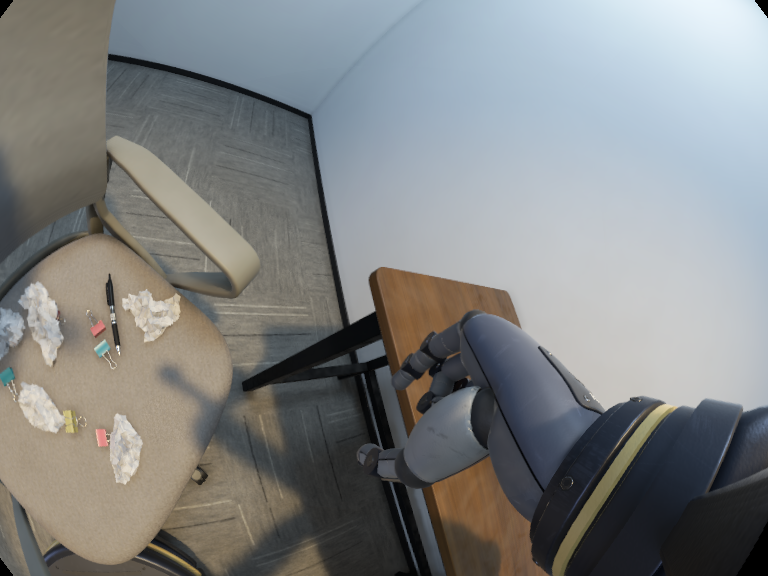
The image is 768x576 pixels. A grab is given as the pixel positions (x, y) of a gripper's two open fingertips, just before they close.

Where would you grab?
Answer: [[27, 332], [61, 306]]

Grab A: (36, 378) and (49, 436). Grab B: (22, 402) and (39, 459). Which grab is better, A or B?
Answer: A

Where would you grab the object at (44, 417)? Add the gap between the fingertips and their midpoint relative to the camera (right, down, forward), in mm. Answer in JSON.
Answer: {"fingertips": [[47, 435], [48, 386]], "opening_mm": 73, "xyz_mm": [-478, 174, 159]}

